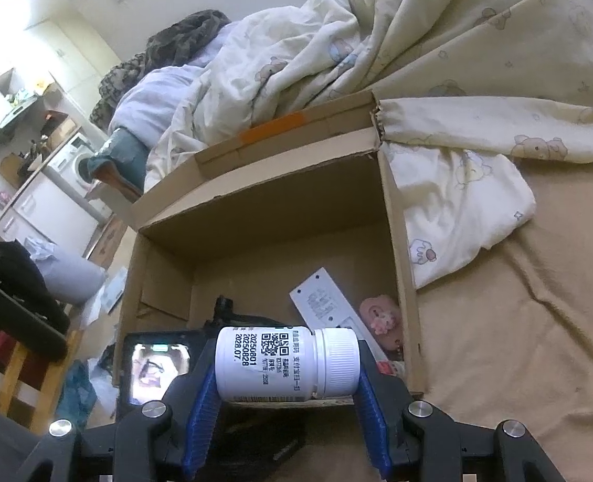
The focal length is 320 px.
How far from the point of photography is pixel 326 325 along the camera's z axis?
0.286 meters

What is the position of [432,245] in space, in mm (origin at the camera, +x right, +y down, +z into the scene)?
(133, 3, 296)

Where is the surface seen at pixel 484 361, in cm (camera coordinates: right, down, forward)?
(15.5, 9.5, 21.8)

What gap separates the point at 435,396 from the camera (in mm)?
219

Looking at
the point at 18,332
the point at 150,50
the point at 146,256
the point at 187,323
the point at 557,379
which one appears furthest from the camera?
the point at 18,332

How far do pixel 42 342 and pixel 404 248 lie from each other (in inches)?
63.30

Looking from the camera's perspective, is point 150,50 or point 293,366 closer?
point 293,366

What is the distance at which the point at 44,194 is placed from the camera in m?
2.110

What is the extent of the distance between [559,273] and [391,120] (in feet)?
0.876

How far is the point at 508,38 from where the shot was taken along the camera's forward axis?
275mm

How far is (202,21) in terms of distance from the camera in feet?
2.815

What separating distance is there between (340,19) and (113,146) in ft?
1.660

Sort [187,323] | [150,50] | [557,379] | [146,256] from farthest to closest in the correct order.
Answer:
1. [150,50]
2. [187,323]
3. [146,256]
4. [557,379]

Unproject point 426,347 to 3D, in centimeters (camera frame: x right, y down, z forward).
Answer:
(11.3, 9.0, 25.3)

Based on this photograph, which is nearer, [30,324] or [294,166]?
[294,166]

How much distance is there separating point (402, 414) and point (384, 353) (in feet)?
0.632

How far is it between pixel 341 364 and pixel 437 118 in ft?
1.151

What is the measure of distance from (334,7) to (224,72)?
227mm

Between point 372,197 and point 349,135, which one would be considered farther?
point 349,135

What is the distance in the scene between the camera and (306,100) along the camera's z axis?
1.460 feet

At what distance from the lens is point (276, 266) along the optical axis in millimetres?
368

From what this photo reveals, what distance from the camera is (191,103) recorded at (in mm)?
532

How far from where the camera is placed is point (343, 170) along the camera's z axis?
0.267 metres
